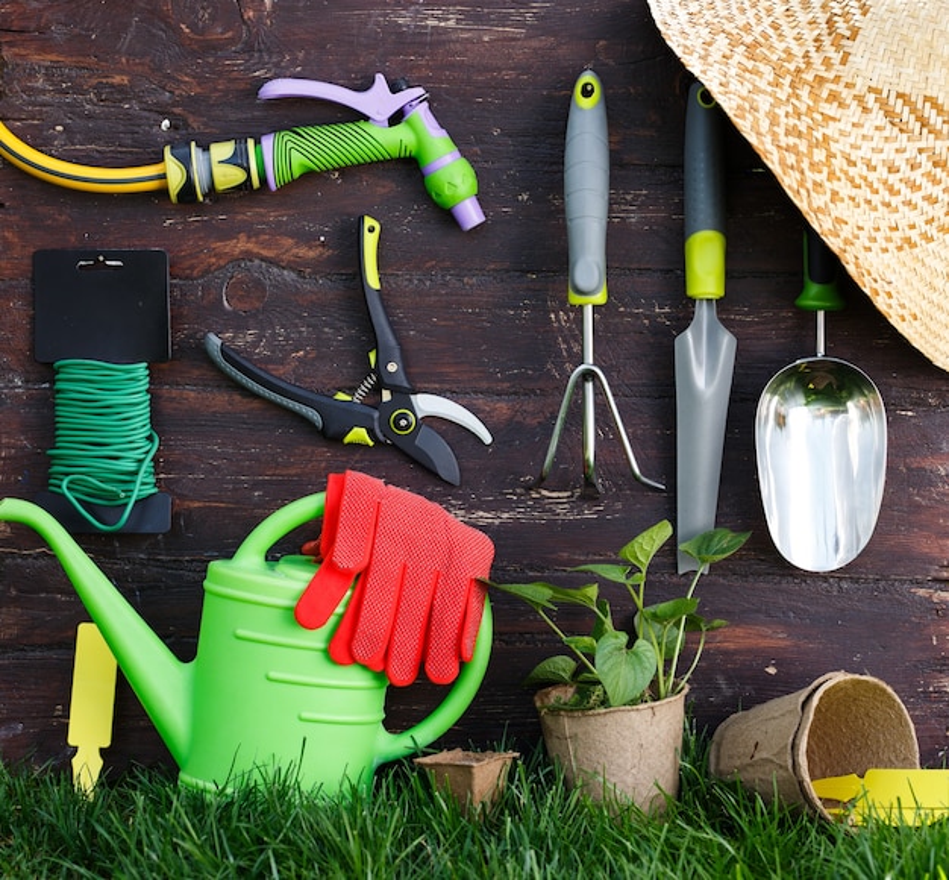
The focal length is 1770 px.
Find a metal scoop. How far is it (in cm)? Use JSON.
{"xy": [822, 443], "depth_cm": 120.8}
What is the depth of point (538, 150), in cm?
123.5
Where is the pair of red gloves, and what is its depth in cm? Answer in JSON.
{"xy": [396, 580], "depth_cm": 112.7}
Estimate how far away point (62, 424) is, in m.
1.224
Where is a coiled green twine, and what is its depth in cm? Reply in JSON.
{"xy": [102, 437], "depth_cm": 121.6}
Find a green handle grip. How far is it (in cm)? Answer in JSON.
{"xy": [585, 191], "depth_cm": 117.6}
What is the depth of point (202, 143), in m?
1.235
